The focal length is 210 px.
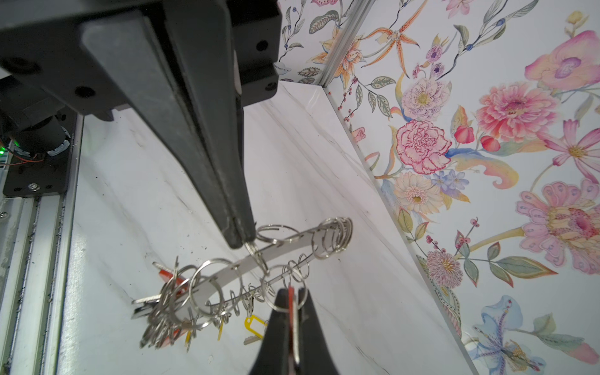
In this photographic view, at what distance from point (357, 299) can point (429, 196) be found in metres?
0.335

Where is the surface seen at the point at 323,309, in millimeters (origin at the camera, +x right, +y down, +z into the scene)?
(46, 228, 443)

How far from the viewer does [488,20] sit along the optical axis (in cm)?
45.9

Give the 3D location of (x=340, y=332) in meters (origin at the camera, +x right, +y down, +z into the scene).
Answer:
(0.079, 0.266, 0.437)

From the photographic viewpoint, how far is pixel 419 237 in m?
0.646

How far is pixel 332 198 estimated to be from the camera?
1.939 ft

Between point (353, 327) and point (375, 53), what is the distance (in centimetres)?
73.2

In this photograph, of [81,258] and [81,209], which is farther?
[81,209]

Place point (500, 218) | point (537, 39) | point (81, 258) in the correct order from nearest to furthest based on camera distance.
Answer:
point (81, 258)
point (537, 39)
point (500, 218)

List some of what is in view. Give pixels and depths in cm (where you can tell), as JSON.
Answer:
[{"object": "keyring", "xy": [322, 242]}, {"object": "red-tagged key", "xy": [290, 299], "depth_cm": 8.7}]

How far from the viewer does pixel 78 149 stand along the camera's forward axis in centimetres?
38.2

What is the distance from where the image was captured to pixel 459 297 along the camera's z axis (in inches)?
22.81

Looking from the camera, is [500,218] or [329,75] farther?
[329,75]

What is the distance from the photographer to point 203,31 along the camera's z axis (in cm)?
6.8

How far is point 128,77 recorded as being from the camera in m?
0.063

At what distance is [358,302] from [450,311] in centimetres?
29.6

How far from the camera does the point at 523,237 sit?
18.36 inches
